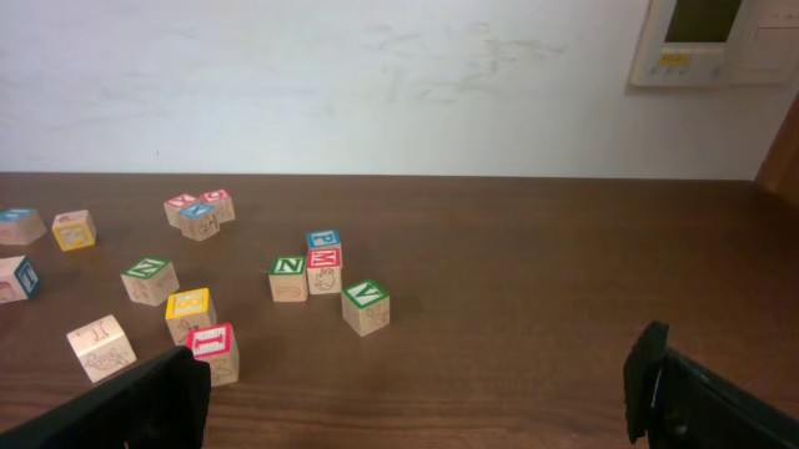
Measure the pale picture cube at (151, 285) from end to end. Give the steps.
True size: about 4.5 cm
Endpoints: (143, 258), (158, 304)
Size in pixels = sqrt((158 - 143)^2 + (304 - 258)^2) = 48 px
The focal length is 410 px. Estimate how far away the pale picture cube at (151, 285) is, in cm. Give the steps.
Distance = focal length * true size / size in pixels = 410 * 4.5 / 48 = 38.4 cm
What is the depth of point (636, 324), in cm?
35.2
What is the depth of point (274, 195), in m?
0.568
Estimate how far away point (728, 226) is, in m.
0.505
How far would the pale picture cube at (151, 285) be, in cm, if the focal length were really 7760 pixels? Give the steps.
Distance = focal length * true size / size in pixels = 7760 * 4.5 / 48 = 727.5 cm
